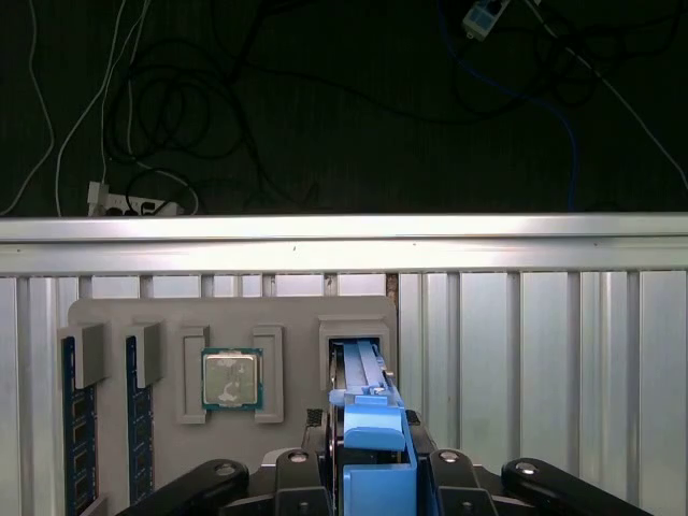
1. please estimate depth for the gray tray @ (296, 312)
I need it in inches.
about 10.5 in
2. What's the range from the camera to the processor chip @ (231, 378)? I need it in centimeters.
about 25.3 cm
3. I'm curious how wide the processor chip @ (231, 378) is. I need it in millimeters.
about 36 mm
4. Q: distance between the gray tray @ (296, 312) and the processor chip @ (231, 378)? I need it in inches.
about 2.2 in
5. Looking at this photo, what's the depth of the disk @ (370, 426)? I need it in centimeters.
about 12.6 cm
